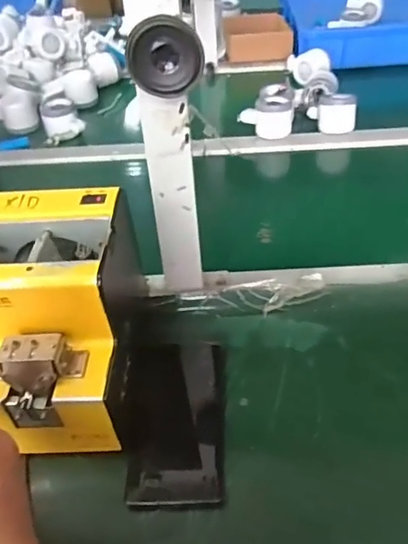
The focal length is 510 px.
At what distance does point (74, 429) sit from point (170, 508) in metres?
0.101

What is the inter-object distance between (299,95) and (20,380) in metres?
0.711

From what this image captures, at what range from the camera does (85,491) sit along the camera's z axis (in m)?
0.405

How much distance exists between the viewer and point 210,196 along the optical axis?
1239mm

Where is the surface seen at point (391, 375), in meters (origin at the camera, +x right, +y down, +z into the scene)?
(0.172, 0.095, 0.458)

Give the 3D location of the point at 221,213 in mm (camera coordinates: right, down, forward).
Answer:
(43, -141, 1252)

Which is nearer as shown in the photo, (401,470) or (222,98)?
(401,470)

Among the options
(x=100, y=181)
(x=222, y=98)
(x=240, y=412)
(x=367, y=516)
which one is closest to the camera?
(x=367, y=516)

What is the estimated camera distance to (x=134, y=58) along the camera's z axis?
0.378 meters

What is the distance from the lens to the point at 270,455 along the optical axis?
41.3 cm

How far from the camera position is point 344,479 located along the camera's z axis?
15.85 inches

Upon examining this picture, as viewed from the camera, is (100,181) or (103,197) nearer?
(103,197)

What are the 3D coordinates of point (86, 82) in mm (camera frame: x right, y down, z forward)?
(-216, -348, 983)

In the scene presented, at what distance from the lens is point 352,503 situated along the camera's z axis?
39.3 cm

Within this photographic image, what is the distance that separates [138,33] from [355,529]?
1.316ft

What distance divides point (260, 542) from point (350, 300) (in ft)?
0.843

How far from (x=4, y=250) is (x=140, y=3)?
23.3cm

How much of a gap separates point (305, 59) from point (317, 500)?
841 millimetres

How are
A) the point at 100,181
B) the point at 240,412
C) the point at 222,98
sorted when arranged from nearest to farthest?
the point at 240,412 → the point at 100,181 → the point at 222,98

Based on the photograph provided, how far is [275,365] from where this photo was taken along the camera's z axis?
0.484 m

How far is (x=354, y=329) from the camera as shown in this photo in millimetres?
503

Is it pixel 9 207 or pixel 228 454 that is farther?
pixel 9 207

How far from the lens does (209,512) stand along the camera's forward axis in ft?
1.241
